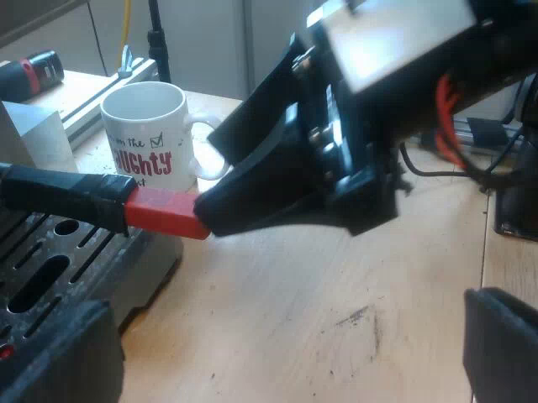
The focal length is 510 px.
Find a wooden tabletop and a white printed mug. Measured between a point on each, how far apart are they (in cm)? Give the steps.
Wooden tabletop: pixel (336, 285), depth ~ 43.2 cm
White printed mug: pixel (151, 134), depth ~ 47.1 cm
Gap across the image ~ 21.4 cm
Depth gap = 47.1 - 43.2 = 3.9 cm
Straight-line distance = sqrt(gap across the image**2 + depth gap**2) = sqrt(21.4**2 + 3.9**2) = 21.8 cm
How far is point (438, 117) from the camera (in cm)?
20.5
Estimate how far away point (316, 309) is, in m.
0.41
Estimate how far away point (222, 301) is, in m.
0.42
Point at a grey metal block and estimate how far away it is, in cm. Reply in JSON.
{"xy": [34, 134], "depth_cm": 47.7}
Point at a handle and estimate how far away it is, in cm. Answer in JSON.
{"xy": [67, 193], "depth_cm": 28.3}
